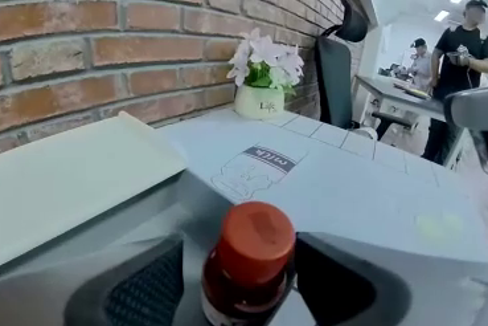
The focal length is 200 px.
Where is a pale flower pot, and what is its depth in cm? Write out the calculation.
Position in the image: (253, 104)
Edges: (236, 100), (283, 105)
Apparent size = √((283 − 236)² + (105 − 100)²) = 47 px
True size ≈ 11.8 cm
Distance from the camera = focal length × true size ÷ apparent size = 200 × 11.8 ÷ 47 = 50.2 cm
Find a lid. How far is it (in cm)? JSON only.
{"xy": [258, 237], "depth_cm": 8.3}
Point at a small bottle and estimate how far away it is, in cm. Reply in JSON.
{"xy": [244, 276], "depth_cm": 8.1}
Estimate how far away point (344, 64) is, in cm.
97.4
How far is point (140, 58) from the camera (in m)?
0.327
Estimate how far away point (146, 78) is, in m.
0.348
